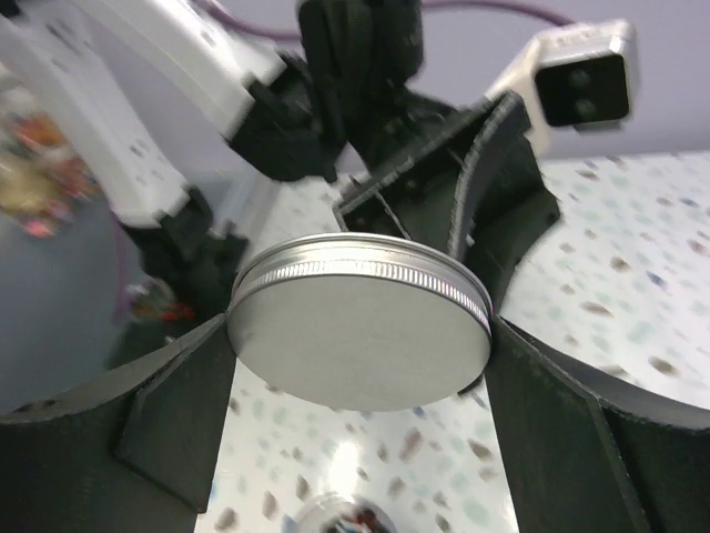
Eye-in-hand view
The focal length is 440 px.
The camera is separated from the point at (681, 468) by 56 millimeters.
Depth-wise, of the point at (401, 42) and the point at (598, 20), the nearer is the point at (401, 42).
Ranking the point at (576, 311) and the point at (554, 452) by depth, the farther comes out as the point at (576, 311).
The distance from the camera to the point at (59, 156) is 703 millimeters.
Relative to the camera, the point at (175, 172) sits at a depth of 446 millimeters.
